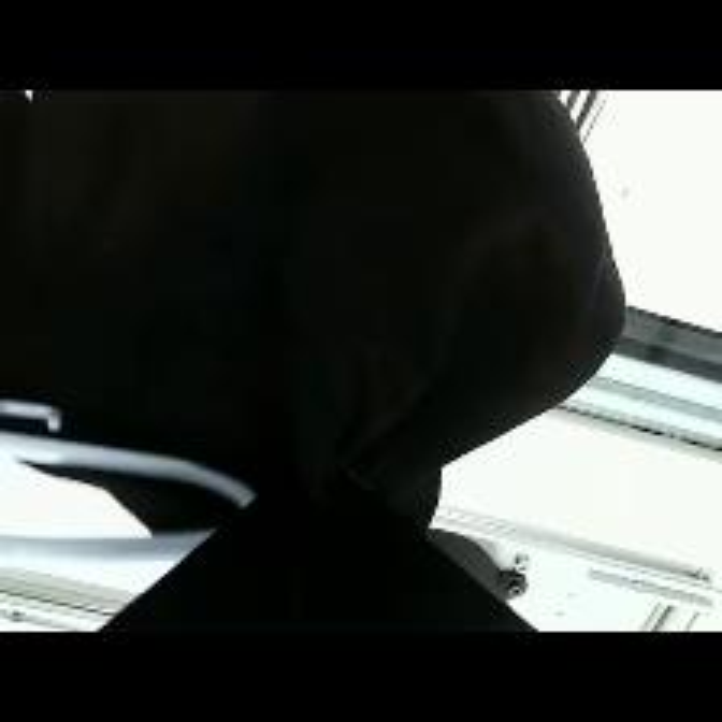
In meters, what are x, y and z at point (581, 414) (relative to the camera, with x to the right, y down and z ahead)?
(0.153, 0.008, 0.420)

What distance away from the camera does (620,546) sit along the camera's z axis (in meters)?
0.461

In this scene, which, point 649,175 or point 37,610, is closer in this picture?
point 649,175

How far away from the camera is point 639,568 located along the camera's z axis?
1.533 feet

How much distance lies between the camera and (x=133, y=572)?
481 mm

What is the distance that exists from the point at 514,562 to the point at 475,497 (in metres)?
0.056

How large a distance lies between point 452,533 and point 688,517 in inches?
5.59

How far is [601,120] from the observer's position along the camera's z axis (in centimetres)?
34.6

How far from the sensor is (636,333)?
0.395 meters

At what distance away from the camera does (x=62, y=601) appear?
19.30 inches

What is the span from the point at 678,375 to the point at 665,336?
1.01 inches

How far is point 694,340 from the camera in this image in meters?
0.397

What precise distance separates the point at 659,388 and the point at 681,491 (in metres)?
0.074

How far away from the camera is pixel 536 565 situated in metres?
0.467

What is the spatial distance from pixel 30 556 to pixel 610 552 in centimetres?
36.8

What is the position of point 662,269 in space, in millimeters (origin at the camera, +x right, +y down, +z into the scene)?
(179, -67, 379)

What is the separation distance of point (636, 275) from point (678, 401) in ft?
0.270

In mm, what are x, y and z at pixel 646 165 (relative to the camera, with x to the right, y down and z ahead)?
(160, -112, 355)

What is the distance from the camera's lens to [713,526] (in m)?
0.453
